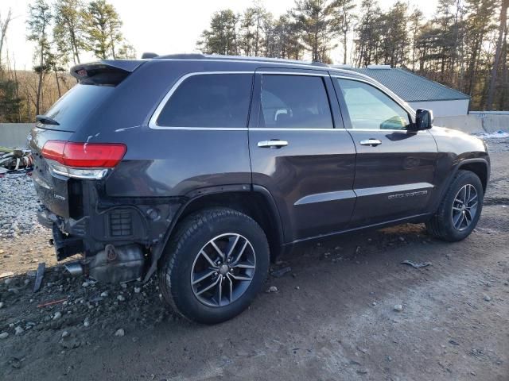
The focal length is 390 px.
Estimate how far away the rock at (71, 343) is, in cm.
277.1
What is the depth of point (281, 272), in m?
3.914
